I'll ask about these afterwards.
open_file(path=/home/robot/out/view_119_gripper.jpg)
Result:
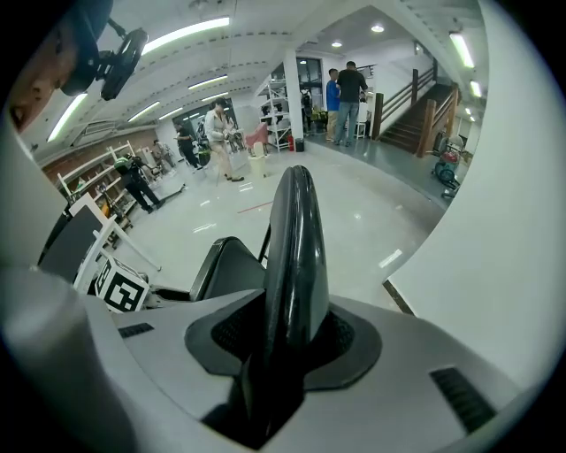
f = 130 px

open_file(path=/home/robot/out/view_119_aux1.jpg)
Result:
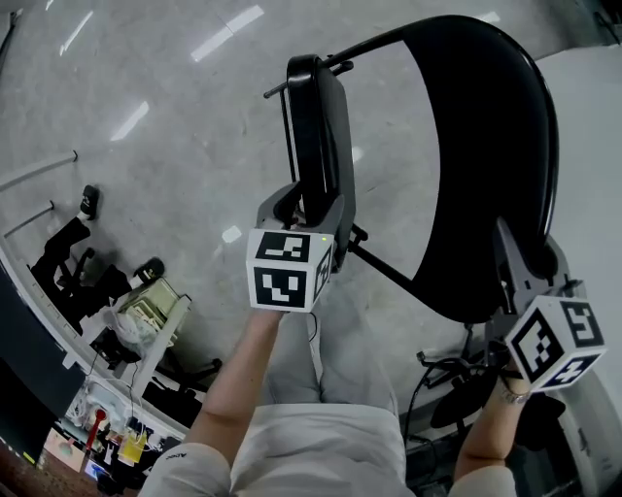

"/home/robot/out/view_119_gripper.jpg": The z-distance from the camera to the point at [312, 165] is 2.6 meters.
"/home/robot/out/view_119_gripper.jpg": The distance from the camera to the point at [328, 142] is 2.8 meters.
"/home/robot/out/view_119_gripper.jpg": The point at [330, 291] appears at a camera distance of 0.9 meters.
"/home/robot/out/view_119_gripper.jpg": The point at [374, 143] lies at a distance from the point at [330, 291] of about 3.6 meters.
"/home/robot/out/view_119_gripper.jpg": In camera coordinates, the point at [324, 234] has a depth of 1.3 meters.
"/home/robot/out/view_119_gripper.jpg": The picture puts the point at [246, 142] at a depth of 3.5 meters.
